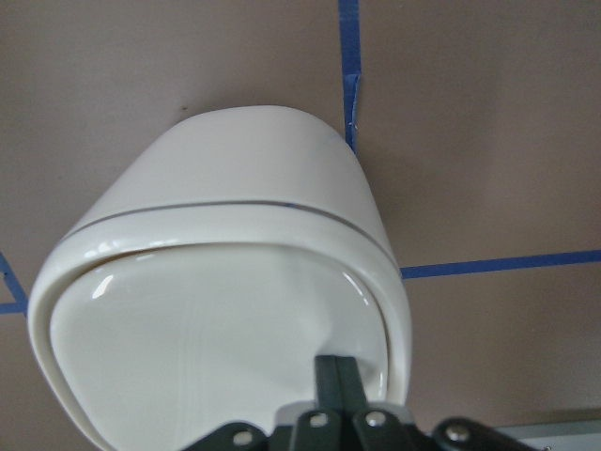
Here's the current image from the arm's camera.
Could you estimate how far the spot at (370, 244) is from the camera? (Unit: mm) A rough figure will do. Format: JSON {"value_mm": 131}
Tell me the distance between the spot at (212, 332) and the spot at (265, 152). (Unit: mm) A rough figure will do. Format: JSON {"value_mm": 67}
Quick one: depth of the spot at (212, 332)? (Unit: mm) A rough figure will do. Format: JSON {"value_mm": 140}
